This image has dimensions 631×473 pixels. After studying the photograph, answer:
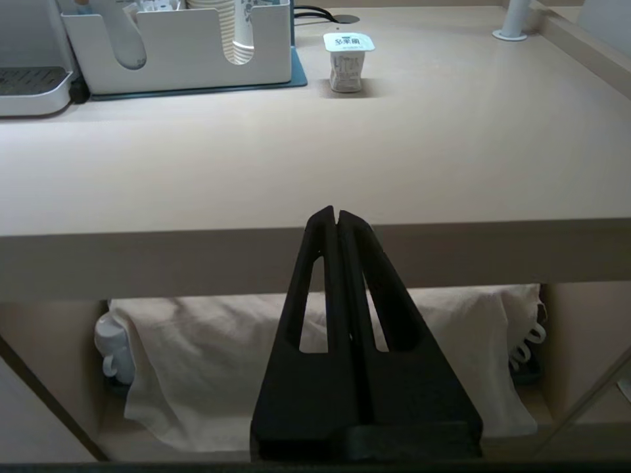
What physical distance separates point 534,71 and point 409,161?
1.115 ft

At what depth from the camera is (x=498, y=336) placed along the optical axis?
27.64 inches

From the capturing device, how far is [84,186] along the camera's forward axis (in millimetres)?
422

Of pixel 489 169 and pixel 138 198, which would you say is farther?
pixel 489 169

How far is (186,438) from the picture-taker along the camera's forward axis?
0.72m

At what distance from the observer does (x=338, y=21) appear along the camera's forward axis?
821 millimetres

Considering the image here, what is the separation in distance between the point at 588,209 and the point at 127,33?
21.74 inches

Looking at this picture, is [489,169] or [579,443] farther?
[579,443]

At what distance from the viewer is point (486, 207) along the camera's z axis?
1.339ft

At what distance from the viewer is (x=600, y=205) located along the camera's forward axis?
414 mm

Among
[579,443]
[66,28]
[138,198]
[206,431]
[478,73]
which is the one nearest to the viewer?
[138,198]

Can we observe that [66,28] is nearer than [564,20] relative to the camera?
Yes

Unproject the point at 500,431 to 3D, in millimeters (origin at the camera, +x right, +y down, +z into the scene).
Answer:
(323, 343, 751)

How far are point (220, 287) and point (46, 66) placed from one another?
42.1cm

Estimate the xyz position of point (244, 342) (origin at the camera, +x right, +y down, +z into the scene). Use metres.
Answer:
(-0.119, 0.177, 0.706)

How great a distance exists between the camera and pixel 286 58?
57.7cm

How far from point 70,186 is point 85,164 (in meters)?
0.04

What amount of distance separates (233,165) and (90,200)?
145 mm

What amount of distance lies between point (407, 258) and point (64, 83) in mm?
479

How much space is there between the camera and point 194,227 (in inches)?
14.93

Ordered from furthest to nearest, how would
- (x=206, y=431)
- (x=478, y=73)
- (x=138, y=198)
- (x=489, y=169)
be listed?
(x=206, y=431) > (x=478, y=73) > (x=489, y=169) > (x=138, y=198)

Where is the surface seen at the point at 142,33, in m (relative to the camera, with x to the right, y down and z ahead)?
(-0.215, -0.253, 0.523)

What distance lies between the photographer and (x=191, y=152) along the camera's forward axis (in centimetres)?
47.2
